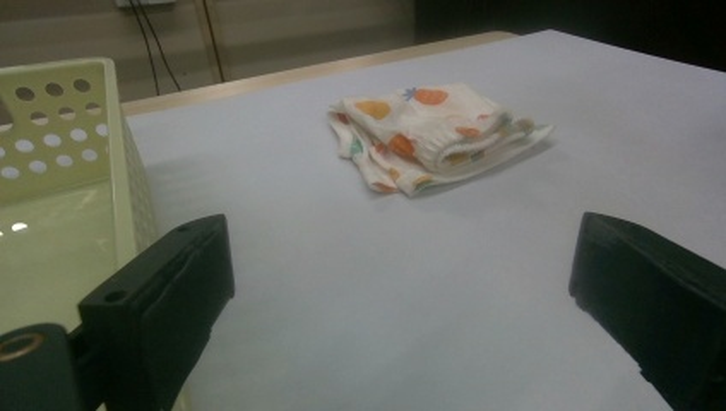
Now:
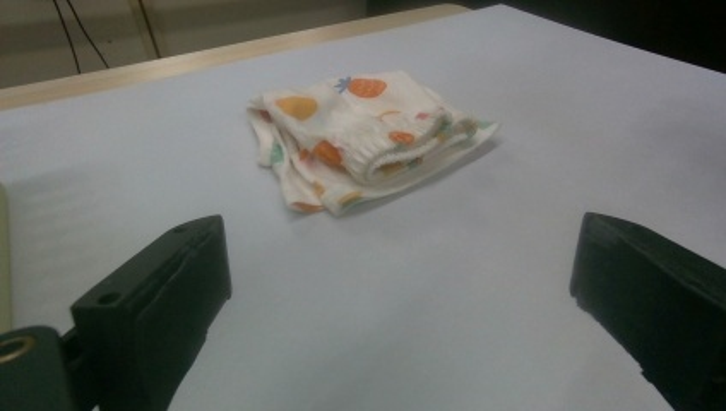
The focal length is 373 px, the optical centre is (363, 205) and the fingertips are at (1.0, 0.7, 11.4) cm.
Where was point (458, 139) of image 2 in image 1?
[516, 136]
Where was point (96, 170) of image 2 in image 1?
[206, 158]
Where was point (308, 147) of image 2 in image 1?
[384, 141]
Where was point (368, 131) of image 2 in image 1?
[437, 127]
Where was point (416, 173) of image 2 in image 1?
[479, 165]
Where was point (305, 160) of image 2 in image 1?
[381, 152]
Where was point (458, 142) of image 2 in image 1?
[516, 140]
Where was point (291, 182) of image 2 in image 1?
[371, 168]
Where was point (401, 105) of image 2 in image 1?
[462, 110]
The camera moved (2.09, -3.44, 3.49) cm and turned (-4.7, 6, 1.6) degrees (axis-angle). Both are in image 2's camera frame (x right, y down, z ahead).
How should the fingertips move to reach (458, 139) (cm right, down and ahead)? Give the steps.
Same point in image 1: (516, 136)
Lens distortion: small
Corrected for the turn = (516, 136) rotated by (4.7, -6, -1.6) degrees = (472, 103)
Parallax in y = 103 - 139 = -36 px
Pixels from centre = 103 - 205 = -102 px
Depth = (focal length * move down - pixels from centre * move ahead) / parallax = (373 * (-3.44) - (-102) * 3.49) / (-36) = (-1283.12 - (-355.98)) / (-36) = -927.14 / (-36) = 25.8 cm
Right of the camera = (x - centre x) * depth / focal length = (458 - 363) * 25.8 / 373 = 6.6 cm
Down from the camera = (y - centre y) * depth / focal length = (139 - 205) * 25.8 / 373 = -4.6 cm
Offset = (right, down, depth) - fingertips = (6.6, -4.6, 25.8) - (1.0, 0.7, 11.4) = (5.6, -5.3, 14.4) cm
Between the fingers? no
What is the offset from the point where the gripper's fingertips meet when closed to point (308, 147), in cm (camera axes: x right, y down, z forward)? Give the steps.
Same point in image 1: (384, 141)
Lens distortion: small
Corrected for the turn = (384, 141) rotated by (4.7, -6, -1.6) degrees = (343, 109)
Parallax in y = 109 - 147 = -38 px
Pixels from centre = 109 - 205 = -96 px
Depth = (focal length * move down - pixels from centre * move ahead) / parallax = (373 * (-3.44) - (-96) * 3.49) / (-38) = (-1283.12 - (-335.04)) / (-38) = -948.08 / (-38) = 24.9 cm
Right of the camera = (x - centre x) * depth / focal length = (308 - 363) * 24.9 / 373 = -3.7 cm
Down from the camera = (y - centre y) * depth / focal length = (147 - 205) * 24.9 / 373 = -3.9 cm
Offset = (right, down, depth) - fingertips = (-3.7, -3.9, 24.9) - (1.0, 0.7, 11.4) = (-4.7, -4.6, 13.5) cm
Between the fingers? no
